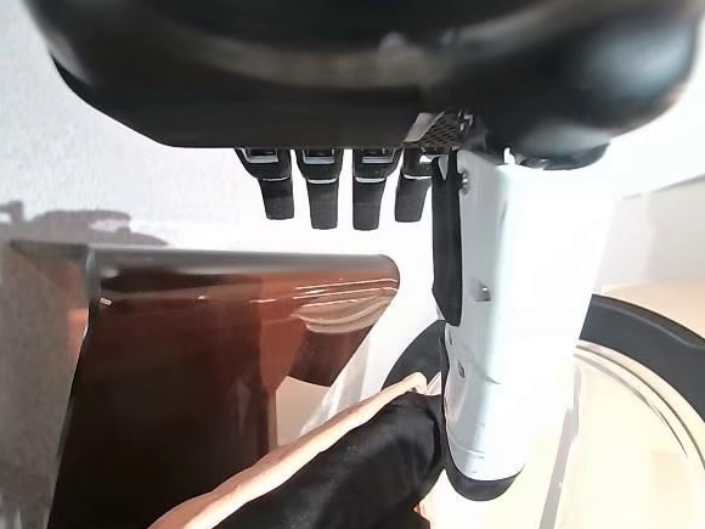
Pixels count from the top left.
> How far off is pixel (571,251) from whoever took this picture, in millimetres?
71 mm.
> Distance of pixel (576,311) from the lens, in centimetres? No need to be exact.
Approximately 8 cm.
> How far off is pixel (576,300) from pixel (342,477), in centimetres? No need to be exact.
I'd say 23 cm.
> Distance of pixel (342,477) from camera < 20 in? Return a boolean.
true
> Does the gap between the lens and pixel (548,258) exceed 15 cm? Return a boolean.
false
